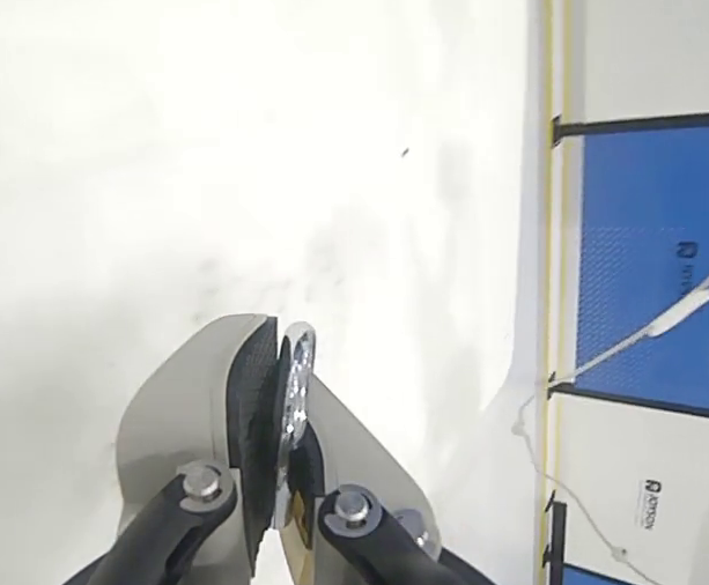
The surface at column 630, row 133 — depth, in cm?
The camera is 276.8 centimetres from the surface at column 630, row 133.
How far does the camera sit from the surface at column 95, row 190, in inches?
Roughly 6.4 inches.
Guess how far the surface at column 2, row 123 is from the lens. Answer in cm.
About 14.0 centimetres.
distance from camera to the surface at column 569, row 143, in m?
It's roughly 2.911 metres from the lens.
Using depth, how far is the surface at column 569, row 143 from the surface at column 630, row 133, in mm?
It's about 266 millimetres.
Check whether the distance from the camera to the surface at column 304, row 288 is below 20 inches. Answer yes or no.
yes
